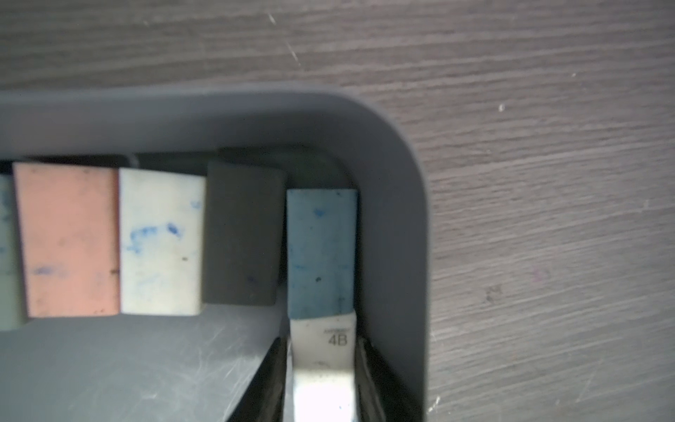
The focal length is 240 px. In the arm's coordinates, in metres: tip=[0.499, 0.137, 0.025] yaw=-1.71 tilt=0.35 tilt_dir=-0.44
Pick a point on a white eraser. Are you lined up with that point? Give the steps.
White eraser: pixel (323, 351)
Spot straight below the gripper: (329, 347)
Offset right in the picture ≈ -0.002 m
Offset up in the picture ≈ 0.003 m
Picture right, in the arm's axes = (cos(yaw), sin(yaw)) = (cos(-1.71), sin(-1.71)) = (-0.139, -0.990)
Picture up, in the arm's axes = (-sin(yaw), cos(yaw)) = (0.990, -0.139)
Move = offset right * picture right + offset up * picture up = -0.002 * (-0.139, -0.990) + 0.003 * (0.990, -0.139) = (0.003, 0.002) m
Goal = tip + move = (0.499, 0.137) + (0.003, 0.002) = (0.502, 0.139) m
Length of the move = sqrt(0.003^2 + 0.002^2) = 0.004 m
Lined up (within 0.02 m)? 0.004 < 0.02, so yes
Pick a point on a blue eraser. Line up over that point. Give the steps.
Blue eraser: pixel (321, 252)
Spot straight below the gripper: (329, 347)
Offset right in the picture ≈ -0.003 m
Offset up in the picture ≈ 0.037 m
Picture right, in the arm's axes = (cos(yaw), sin(yaw)) = (cos(-1.71), sin(-1.71)) = (-0.139, -0.990)
Picture up, in the arm's axes = (-sin(yaw), cos(yaw)) = (0.990, -0.139)
Move = offset right * picture right + offset up * picture up = -0.003 * (-0.139, -0.990) + 0.037 * (0.990, -0.139) = (0.037, -0.002) m
Goal = tip + move = (0.499, 0.137) + (0.037, -0.002) = (0.536, 0.135) m
Length of the move = sqrt(0.037^2 + (-0.002)^2) = 0.037 m
Lined up before the move (within 0.02 m)? 0.037 >= 0.02, so no
